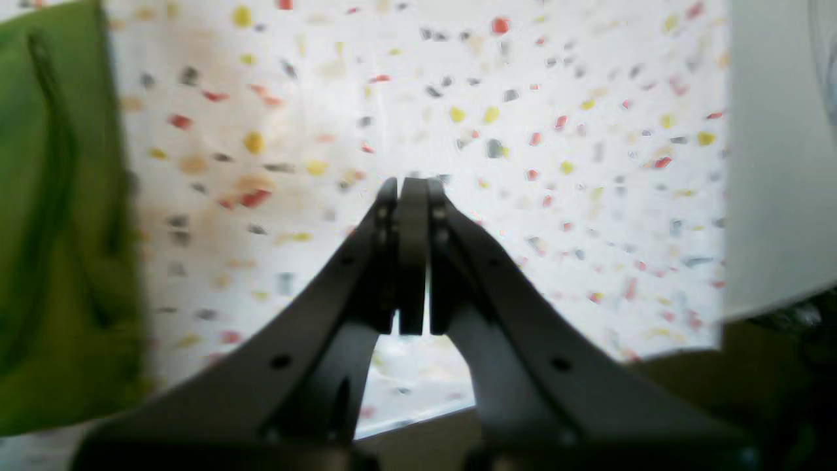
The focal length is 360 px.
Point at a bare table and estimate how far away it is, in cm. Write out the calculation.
Pixel: (524, 163)
Endpoints: (135, 195), (725, 156)
Span in the image = √((725 - 135)² + (195 - 156)²) = 591 px
Physical span ≈ 44.1 cm
Distance from the camera = focal length · physical span / span in the image = 360 · 44.1 / 591 = 26.9 cm
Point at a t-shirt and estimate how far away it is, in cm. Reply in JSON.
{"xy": [53, 263], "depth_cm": 18.2}
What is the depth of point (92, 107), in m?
0.186
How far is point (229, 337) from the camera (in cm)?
21.5
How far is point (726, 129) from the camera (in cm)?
30.7
